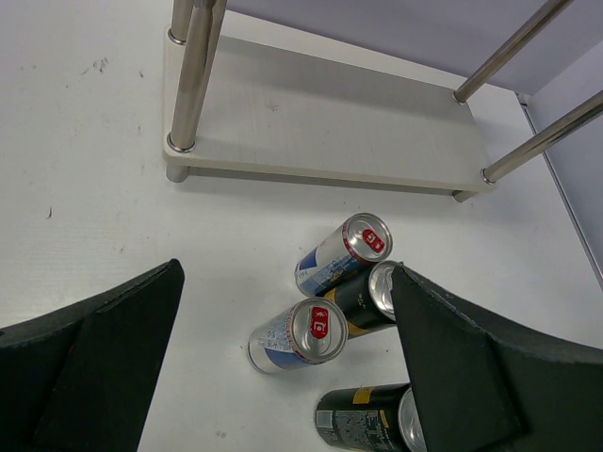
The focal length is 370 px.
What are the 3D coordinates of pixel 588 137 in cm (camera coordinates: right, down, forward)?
(62.4, -19.6, 78.9)

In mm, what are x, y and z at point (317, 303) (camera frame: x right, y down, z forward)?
(15, 62, 306)

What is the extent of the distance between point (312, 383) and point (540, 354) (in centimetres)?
37.9

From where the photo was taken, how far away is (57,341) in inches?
2.95

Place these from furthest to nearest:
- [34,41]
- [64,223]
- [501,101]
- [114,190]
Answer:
[501,101]
[34,41]
[114,190]
[64,223]

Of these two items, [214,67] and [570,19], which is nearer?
[214,67]

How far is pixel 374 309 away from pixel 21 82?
464mm

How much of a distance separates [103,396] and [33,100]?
17.89 inches

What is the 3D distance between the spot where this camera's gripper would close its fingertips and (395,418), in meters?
0.20

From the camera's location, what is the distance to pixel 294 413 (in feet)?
1.27

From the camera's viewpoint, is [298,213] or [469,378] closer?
[469,378]

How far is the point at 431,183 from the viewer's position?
1.726ft

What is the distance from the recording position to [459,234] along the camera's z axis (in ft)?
1.95

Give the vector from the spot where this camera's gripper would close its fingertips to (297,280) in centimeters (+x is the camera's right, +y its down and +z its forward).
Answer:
(0.2, 4.5, 29.8)

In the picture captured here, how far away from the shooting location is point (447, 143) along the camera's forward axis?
571mm

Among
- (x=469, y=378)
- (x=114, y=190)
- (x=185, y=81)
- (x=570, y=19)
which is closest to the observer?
(x=469, y=378)

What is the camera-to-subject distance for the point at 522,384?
0.203 feet

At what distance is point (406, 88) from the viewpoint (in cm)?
58.7

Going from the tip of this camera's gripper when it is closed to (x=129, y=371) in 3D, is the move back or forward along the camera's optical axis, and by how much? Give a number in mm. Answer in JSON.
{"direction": "back", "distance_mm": 44}

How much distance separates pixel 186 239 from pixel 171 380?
15.0cm

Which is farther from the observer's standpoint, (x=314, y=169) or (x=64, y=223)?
(x=314, y=169)

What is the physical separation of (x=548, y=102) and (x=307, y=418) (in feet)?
2.98

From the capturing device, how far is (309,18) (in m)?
0.63

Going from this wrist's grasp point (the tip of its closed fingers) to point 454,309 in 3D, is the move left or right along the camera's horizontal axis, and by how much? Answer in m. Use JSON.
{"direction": "right", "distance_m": 0.046}

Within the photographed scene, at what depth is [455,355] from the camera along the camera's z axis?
0.09m

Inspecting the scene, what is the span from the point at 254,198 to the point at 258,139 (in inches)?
3.08

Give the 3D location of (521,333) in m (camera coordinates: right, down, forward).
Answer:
(0.049, 0.023, 0.080)
